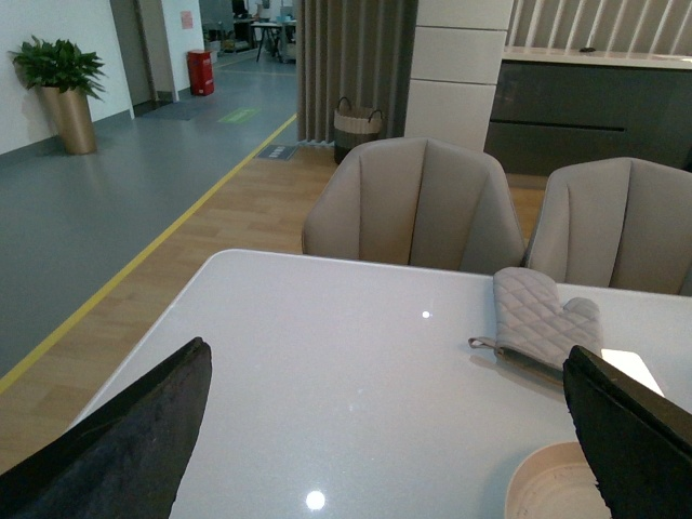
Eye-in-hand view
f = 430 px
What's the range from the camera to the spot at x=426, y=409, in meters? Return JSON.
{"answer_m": 0.531}

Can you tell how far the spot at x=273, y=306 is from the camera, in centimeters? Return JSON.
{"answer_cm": 71.5}

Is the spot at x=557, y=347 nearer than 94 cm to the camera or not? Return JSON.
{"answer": true}

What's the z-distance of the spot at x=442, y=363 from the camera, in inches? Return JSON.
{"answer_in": 23.7}

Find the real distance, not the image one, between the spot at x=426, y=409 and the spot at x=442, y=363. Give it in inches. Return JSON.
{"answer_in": 3.5}

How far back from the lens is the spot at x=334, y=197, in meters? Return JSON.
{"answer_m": 0.888}

